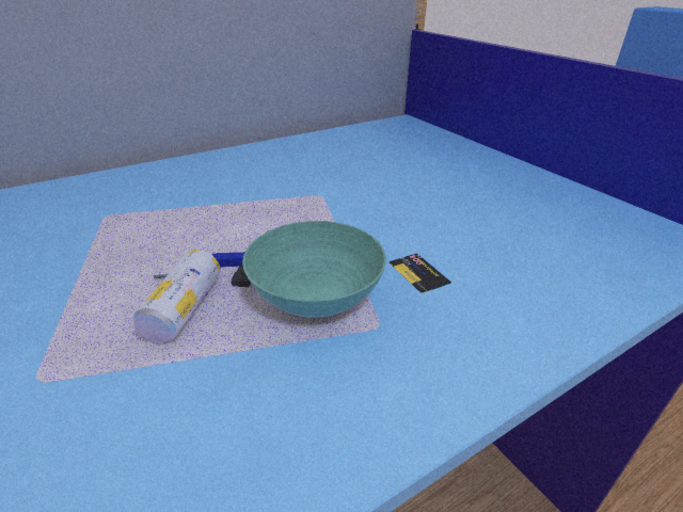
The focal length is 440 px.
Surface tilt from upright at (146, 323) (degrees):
0
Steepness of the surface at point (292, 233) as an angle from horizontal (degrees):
70
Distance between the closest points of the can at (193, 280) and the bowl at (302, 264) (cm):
5.1
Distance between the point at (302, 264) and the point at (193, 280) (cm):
15.8
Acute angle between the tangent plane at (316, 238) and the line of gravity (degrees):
28
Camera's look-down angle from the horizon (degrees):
34
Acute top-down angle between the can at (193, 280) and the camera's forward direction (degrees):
10
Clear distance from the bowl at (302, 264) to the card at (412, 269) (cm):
6.2
